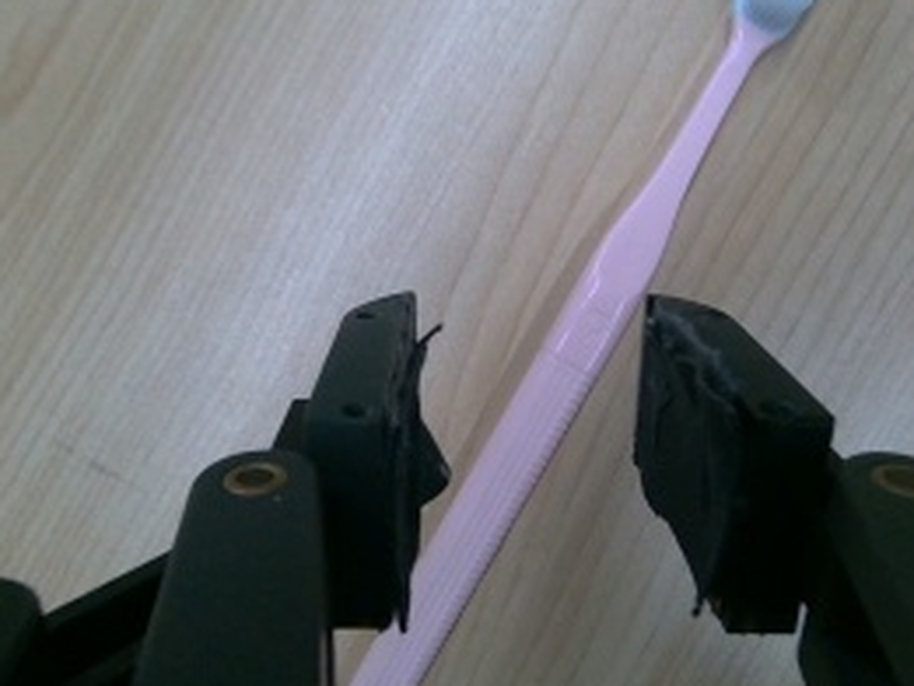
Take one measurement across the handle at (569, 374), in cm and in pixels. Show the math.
Actual size ≈ 1.1 cm
Edge pixels: (541, 358), (589, 386)
Apparent size = √((589 - 541)² + (386 - 358)²) = 56 px
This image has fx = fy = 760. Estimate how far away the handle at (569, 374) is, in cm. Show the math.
Distance from the camera = focal length × actual size / apparent size = 760 × 1.1 / 56 = 14.9 cm
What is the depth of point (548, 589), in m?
0.156
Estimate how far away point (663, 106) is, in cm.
15.0
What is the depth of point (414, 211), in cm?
15.4
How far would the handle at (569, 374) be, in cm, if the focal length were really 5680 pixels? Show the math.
Distance from the camera = focal length × actual size / apparent size = 5680 × 1.1 / 56 = 111.6 cm
